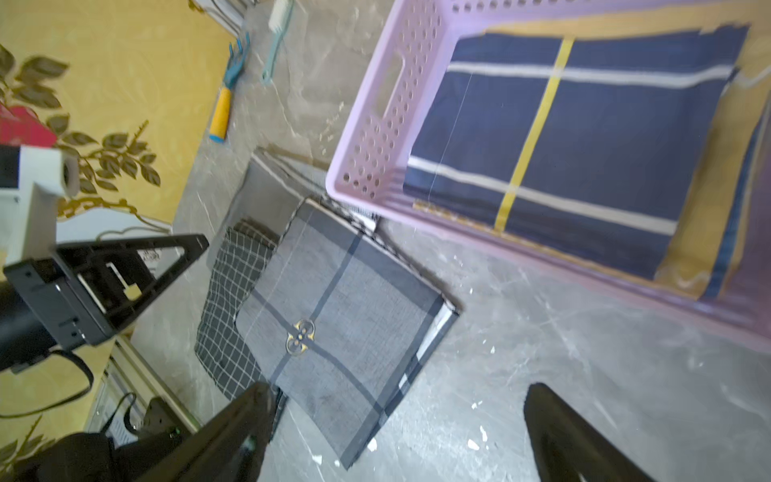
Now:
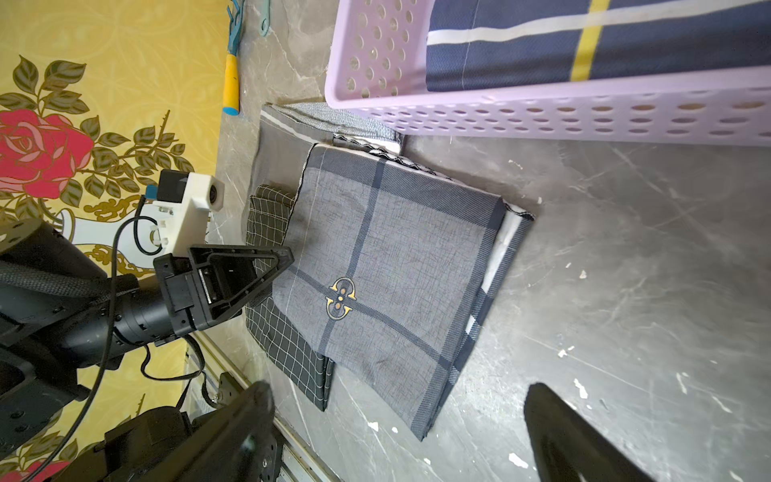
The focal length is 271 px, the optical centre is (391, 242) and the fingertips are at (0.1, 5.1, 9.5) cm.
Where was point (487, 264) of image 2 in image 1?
[423, 339]
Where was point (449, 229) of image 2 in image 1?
[400, 305]
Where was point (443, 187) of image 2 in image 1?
[402, 272]
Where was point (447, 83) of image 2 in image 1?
[417, 193]
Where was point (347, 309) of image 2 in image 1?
[304, 348]
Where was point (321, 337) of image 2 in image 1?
[275, 367]
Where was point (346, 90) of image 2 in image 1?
[342, 181]
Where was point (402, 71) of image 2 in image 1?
[385, 168]
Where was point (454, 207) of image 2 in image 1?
[407, 289]
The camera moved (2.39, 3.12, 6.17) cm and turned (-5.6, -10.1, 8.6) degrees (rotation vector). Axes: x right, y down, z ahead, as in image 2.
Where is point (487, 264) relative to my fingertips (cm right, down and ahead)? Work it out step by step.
Same point in image 1: (423, 339)
Lens distortion: small, but non-square pixels can throw off triangulation
Estimated depth ≈ 19.7 cm
Right of the camera = (x − centre x) × depth / focal length = (487 − 391) × 19.7 / 271 = 7.0 cm
Down from the camera = (y − centre y) × depth / focal length = (264 − 242) × 19.7 / 271 = 1.6 cm
From the fingertips = (right, down, depth) − fingertips = (7.0, 1.6, 19.7) − (0.1, 5.1, 9.5) = (6.9, -3.5, 10.2) cm
Would closing now pinch that exact spot? no
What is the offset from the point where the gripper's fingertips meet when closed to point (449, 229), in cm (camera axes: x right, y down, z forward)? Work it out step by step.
Same point in image 1: (400, 305)
Lens distortion: small, but non-square pixels can throw off triangulation
Estimated depth ≈ 21.5 cm
Right of the camera = (x − centre x) × depth / focal length = (449 − 391) × 21.5 / 271 = 4.6 cm
Down from the camera = (y − centre y) × depth / focal length = (229 − 242) × 21.5 / 271 = -1.0 cm
From the fingertips = (right, down, depth) − fingertips = (4.6, -1.0, 21.5) − (0.1, 5.1, 9.5) = (4.5, -6.1, 12.0) cm
Would closing now pinch that exact spot? no
